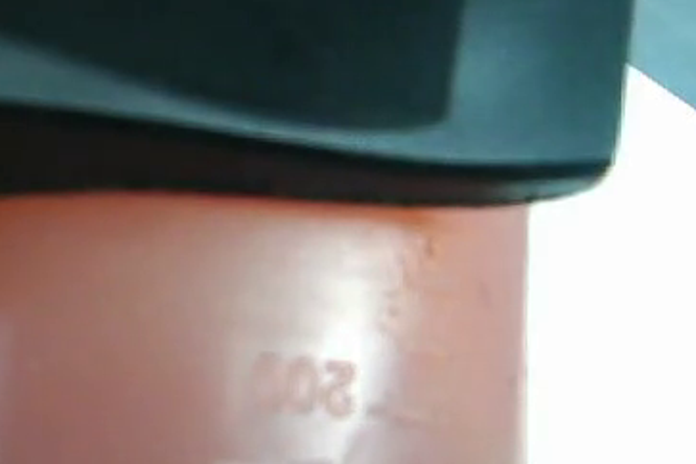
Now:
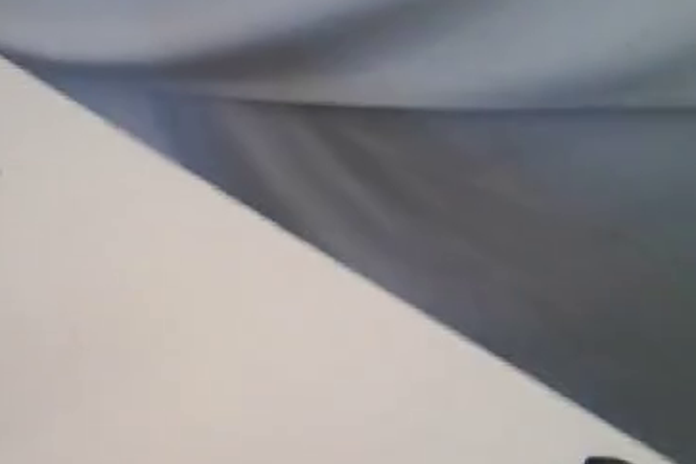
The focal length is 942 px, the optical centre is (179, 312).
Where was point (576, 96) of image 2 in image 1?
out of view
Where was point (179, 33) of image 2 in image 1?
out of view
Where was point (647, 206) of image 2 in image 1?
out of view
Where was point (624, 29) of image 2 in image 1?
out of view
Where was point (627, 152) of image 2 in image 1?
out of view
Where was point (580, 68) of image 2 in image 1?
out of view
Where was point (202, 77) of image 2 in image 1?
out of view
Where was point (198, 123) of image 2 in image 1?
out of view
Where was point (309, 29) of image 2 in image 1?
out of view
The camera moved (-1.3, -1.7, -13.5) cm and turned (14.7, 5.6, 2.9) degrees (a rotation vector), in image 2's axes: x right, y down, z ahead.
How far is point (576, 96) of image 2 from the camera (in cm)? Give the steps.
Same point in image 1: out of view, so can't triangulate
Depth ≈ 102.5 cm
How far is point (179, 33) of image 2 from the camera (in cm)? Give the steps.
Same point in image 1: out of view, so can't triangulate
Depth ≈ 129.1 cm
